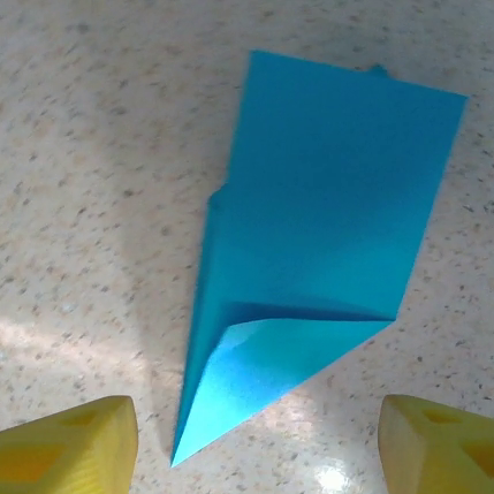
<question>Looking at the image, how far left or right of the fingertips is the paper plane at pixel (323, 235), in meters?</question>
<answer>0.028 to the right</answer>
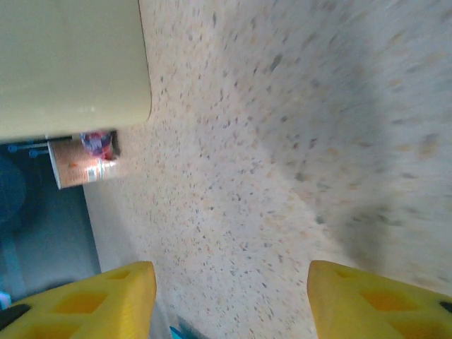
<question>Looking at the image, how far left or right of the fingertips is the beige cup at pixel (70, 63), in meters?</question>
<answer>0.102 to the left</answer>
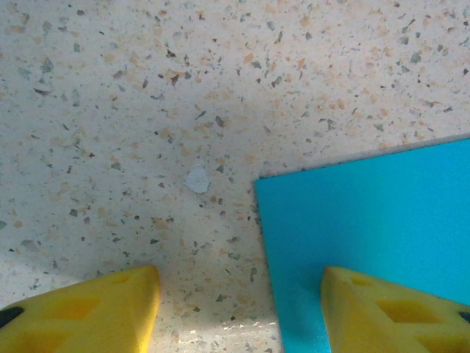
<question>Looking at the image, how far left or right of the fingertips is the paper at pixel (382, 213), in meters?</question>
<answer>0.050 to the right</answer>
